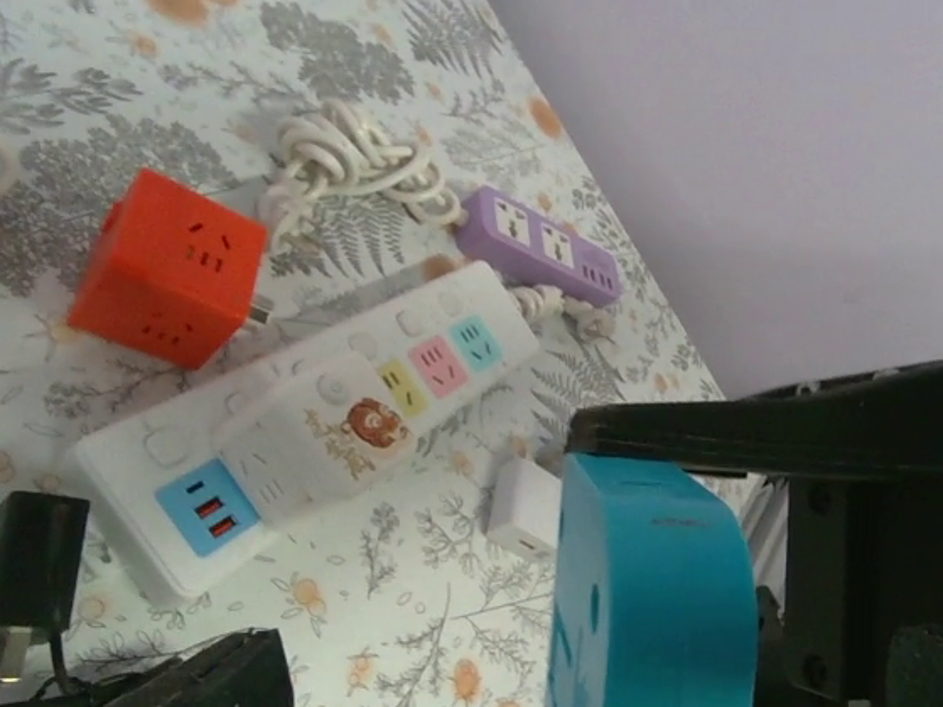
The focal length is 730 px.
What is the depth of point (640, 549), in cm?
8.1
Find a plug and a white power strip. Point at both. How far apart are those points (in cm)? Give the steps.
Plug: at (22, 598), depth ≈ 24.9 cm
White power strip: at (206, 473), depth ≈ 31.6 cm
Difference in the image plane ≈ 4.8 cm
Depth difference = 31.6 − 24.9 = 6.7 cm
Total distance = √(difference in the image plane² + depth difference²) = √(4.8² + 6.7²) = 8.2 cm
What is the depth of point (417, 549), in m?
0.421
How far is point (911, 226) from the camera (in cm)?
68.6
